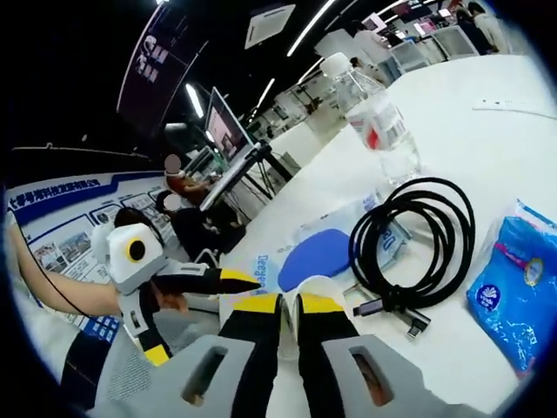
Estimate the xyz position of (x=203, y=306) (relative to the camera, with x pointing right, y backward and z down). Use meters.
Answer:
(-0.168, -0.304, 0.189)

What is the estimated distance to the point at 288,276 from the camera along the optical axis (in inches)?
8.83

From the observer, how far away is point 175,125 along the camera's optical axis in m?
1.225

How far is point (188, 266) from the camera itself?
8.00 inches

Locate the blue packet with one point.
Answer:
[514,292]

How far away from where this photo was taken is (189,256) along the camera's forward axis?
1608mm

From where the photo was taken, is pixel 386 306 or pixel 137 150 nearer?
pixel 386 306

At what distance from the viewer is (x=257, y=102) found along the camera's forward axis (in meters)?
4.680

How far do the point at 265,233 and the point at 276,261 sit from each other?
5.56 inches

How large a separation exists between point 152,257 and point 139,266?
22 millimetres

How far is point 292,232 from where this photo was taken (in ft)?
1.060

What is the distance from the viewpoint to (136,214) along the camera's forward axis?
0.586m

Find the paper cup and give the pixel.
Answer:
(320, 286)

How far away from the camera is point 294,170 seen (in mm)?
2048

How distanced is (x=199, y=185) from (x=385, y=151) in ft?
7.803

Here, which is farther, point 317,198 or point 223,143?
point 223,143

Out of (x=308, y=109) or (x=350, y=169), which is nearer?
(x=350, y=169)

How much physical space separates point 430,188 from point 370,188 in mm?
97

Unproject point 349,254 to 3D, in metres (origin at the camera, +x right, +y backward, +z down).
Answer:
(0.056, -0.157, 0.039)
